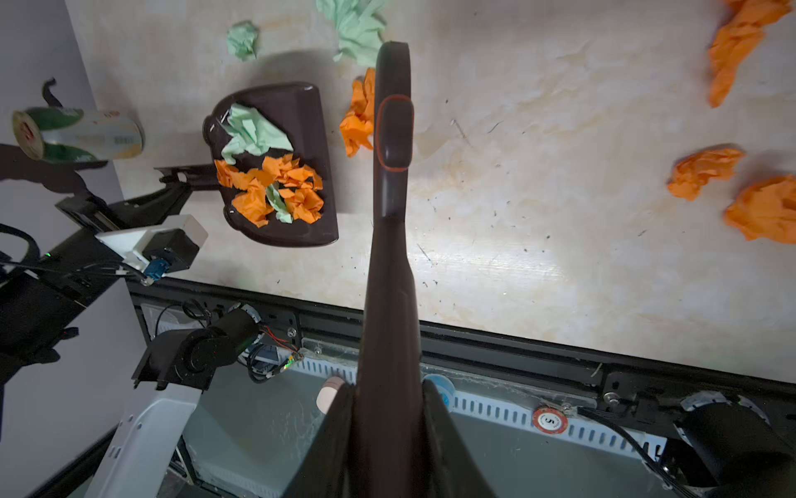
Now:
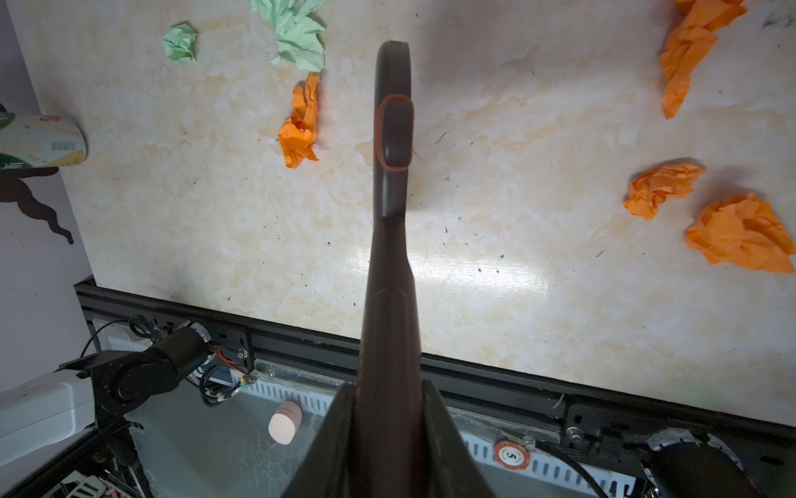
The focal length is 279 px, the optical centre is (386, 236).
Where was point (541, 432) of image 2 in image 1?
[579, 399]
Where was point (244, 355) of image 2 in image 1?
[293, 334]
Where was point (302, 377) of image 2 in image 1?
[348, 353]
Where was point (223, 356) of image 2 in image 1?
[272, 335]
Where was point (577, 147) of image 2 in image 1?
[624, 135]
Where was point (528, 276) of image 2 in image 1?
[572, 255]
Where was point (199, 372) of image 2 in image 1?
[246, 352]
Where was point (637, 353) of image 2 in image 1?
[673, 324]
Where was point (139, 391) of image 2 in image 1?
[207, 364]
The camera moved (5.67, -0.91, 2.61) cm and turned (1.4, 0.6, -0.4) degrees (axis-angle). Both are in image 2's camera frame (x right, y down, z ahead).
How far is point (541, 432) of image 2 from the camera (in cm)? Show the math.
Match in image 1: (579, 399)
Lens distortion: small, but non-square pixels can throw off triangulation
Depth by eye ≈ 30.5 cm
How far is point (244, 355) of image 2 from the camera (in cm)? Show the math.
Match in image 1: (293, 334)
Lens distortion: small
Without the rotation = (293, 334) rotated by (-1.4, -0.6, 0.4) degrees = (288, 341)
Disparity in x = 288 − 244 = 44 px
Pixels from centre = 288 − 386 = -98 px
Depth = (focal length × move right − pixels from centre × move ahead) ÷ disparity = (279 × 5.67 − (-98) × 2.61) ÷ 44 = (1581.93 − (-255.78)) ÷ 44 = 1837.71 ÷ 44 = 41.8 cm
